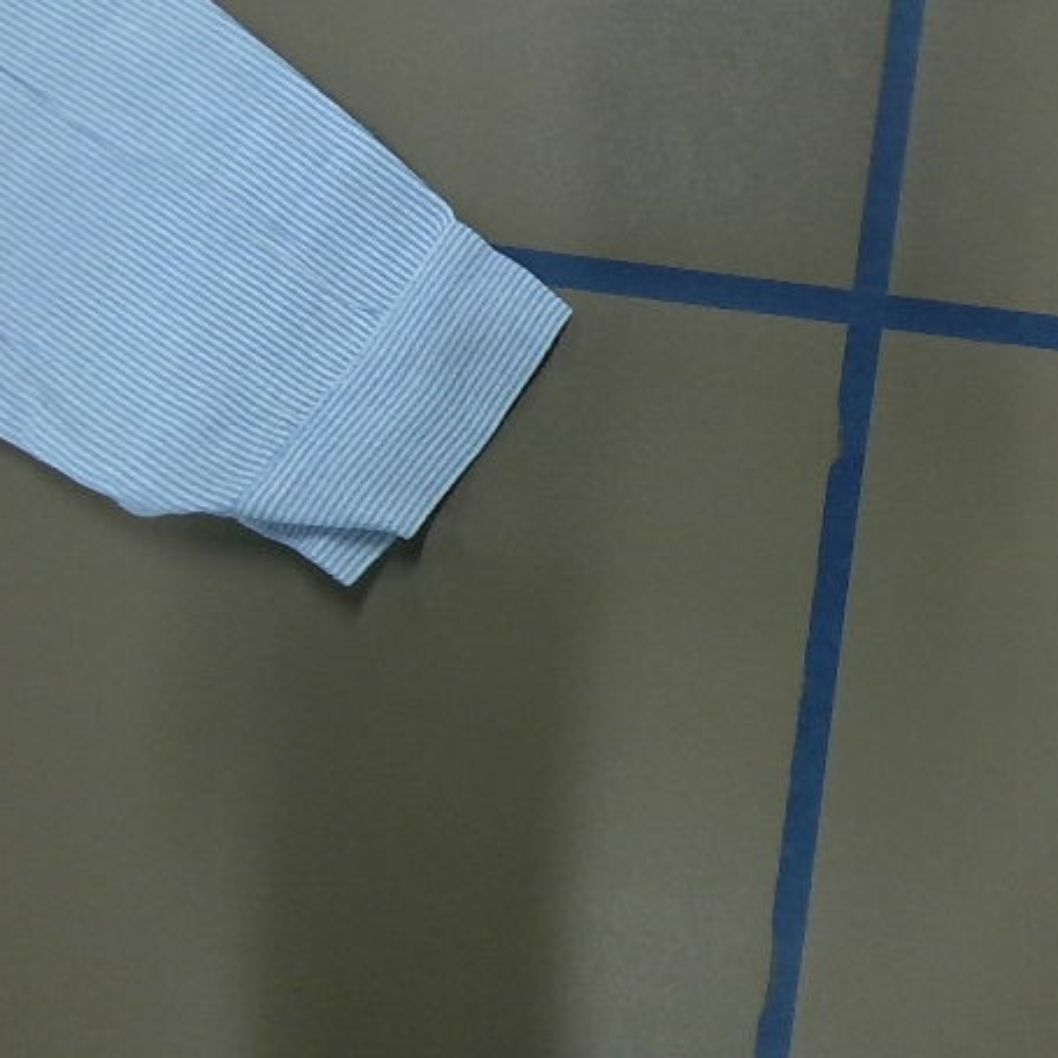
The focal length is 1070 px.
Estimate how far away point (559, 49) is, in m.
0.316
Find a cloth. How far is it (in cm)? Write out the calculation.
Position in the image: (184, 284)
Edges: (18, 445), (285, 64)
Apparent size = √((285 − 18)² + (445 − 64)²) = 465 px
Physical size ≈ 13.5 cm
Depth = focal length × physical size ÷ apparent size = 1070 × 13.5 ÷ 465 = 31.1 cm
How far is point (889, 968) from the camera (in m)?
0.310
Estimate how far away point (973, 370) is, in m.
0.313
